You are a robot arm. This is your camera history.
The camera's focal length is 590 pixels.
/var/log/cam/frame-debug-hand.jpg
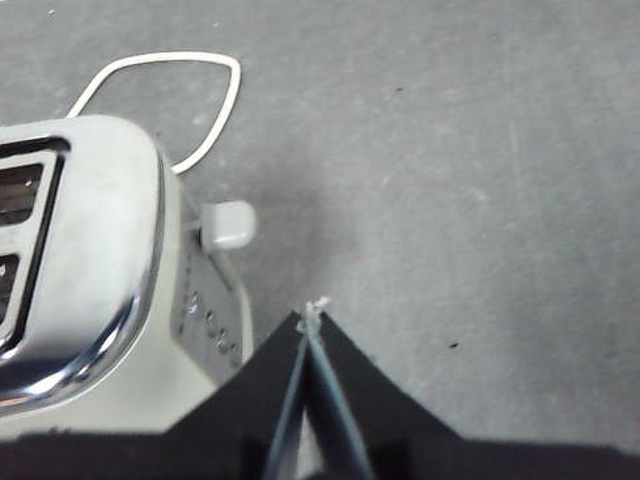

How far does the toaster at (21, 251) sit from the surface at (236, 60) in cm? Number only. 38.4
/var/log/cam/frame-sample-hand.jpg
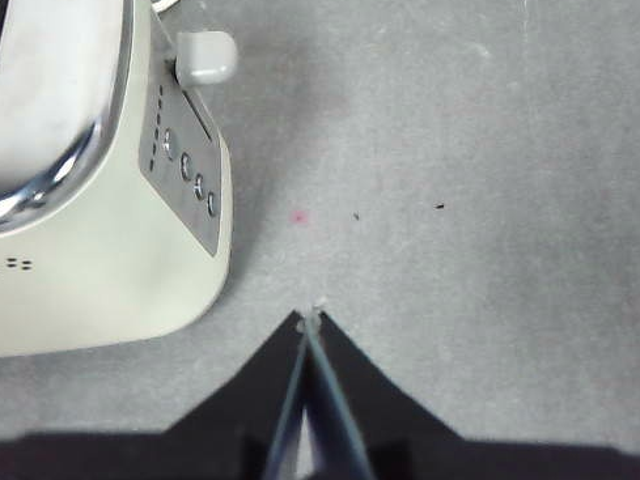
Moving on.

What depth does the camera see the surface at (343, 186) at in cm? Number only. 38.4
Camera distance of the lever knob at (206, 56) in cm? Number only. 27.2
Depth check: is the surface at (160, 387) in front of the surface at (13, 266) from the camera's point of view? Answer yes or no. no
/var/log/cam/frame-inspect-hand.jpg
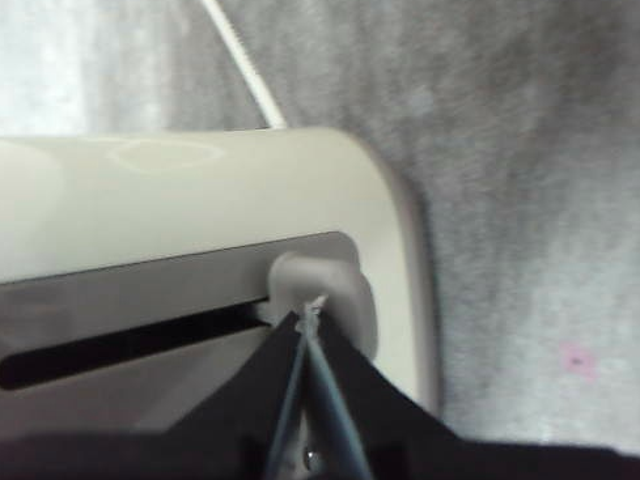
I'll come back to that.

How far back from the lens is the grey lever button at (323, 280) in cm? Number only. 15.1
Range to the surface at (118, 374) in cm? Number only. 13.1
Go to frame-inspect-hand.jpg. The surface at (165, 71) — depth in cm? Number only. 38.5
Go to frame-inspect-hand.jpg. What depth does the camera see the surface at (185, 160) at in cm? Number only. 15.8
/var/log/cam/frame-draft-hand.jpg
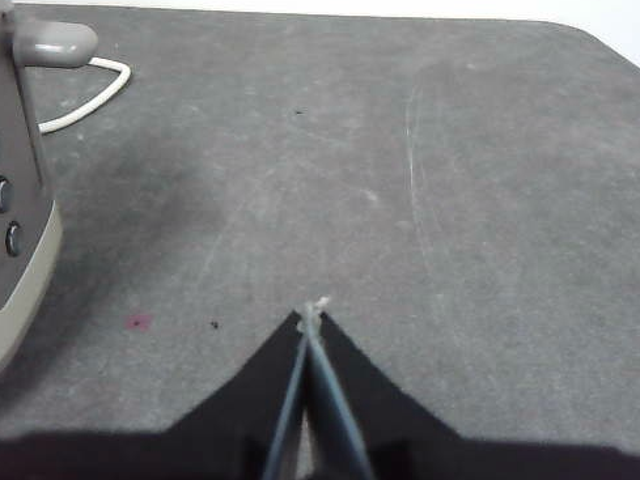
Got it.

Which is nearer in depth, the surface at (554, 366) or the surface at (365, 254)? surface at (554, 366)
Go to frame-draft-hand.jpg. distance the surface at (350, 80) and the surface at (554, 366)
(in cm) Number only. 35.4
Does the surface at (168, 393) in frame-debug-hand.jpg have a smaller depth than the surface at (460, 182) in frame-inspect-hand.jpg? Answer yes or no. no
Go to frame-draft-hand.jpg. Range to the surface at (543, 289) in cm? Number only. 32.7
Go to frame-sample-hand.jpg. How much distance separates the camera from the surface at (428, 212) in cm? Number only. 37.0
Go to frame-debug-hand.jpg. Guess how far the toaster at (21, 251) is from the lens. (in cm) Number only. 25.4
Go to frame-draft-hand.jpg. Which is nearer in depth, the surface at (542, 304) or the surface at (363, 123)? surface at (542, 304)
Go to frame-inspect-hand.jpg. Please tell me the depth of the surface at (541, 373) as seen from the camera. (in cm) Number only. 18.4
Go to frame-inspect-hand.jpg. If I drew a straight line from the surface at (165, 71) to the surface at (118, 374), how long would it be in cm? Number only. 29.6
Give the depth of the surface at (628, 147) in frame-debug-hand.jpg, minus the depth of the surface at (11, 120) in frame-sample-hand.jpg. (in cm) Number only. 23.9
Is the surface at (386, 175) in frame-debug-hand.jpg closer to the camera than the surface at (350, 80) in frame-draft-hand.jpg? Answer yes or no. yes
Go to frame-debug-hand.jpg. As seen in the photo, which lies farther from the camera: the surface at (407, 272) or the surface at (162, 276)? surface at (407, 272)
